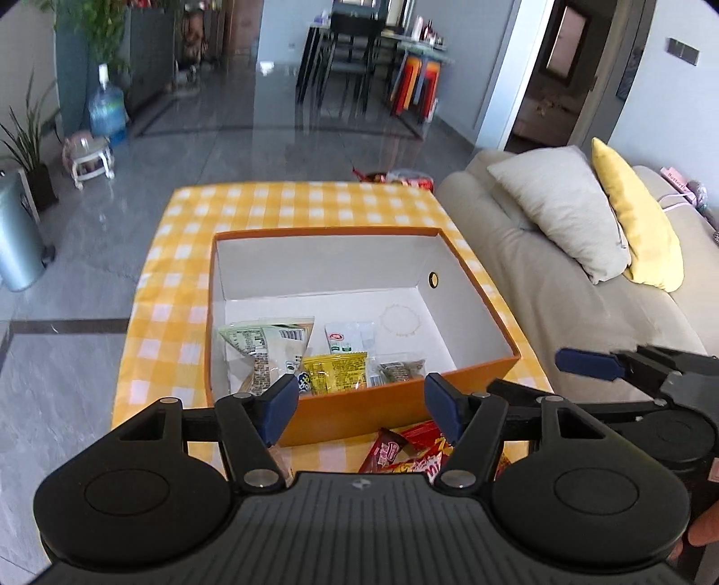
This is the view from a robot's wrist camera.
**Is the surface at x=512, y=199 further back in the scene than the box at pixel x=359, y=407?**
yes

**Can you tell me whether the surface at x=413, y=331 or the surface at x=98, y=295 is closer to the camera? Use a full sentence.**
The nearer to the camera, of the surface at x=413, y=331 and the surface at x=98, y=295, is the surface at x=413, y=331.

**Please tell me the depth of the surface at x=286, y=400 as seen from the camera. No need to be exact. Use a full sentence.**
Looking through the camera, the surface at x=286, y=400 is about 12 centimeters away.

